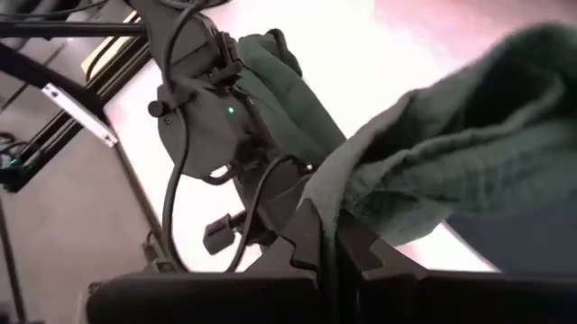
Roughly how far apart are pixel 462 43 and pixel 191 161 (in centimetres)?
40.2

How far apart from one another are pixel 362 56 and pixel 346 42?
0.138 ft

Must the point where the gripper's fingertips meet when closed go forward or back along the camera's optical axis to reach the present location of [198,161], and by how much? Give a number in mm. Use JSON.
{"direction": "forward", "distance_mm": 116}

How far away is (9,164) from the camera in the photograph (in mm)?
620

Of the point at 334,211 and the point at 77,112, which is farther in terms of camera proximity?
the point at 77,112

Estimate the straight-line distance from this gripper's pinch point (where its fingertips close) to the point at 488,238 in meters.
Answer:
0.282

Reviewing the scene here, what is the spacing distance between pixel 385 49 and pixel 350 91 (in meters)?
0.085

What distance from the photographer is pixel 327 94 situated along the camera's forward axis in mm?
459

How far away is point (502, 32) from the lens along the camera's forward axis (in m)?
0.395

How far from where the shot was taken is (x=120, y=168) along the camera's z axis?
0.563m

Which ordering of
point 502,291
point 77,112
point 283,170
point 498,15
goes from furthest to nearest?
1. point 77,112
2. point 498,15
3. point 283,170
4. point 502,291

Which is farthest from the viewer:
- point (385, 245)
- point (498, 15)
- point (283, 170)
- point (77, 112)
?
point (77, 112)

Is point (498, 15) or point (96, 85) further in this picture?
point (96, 85)

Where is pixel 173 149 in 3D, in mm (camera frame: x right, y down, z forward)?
(-93, -11, 225)

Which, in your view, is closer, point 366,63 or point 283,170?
point 283,170

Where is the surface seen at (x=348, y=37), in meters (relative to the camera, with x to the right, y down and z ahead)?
(0.090, -0.209, 0.482)

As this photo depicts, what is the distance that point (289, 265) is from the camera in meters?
0.061

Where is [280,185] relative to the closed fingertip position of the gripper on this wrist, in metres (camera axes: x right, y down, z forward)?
(-0.021, 0.000, 0.134)

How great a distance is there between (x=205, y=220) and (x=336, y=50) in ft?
1.145

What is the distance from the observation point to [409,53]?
432 millimetres

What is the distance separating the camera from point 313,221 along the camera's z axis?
84 mm

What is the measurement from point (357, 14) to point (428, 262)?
0.400m

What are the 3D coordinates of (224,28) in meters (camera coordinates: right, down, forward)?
(-0.139, -0.274, 0.587)

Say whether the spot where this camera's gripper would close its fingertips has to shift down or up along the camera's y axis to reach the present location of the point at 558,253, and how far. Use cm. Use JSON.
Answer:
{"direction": "down", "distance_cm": 6.5}

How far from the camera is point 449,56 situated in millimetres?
409

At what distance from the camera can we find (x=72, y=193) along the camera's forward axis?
58.5 centimetres

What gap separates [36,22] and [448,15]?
0.651 meters
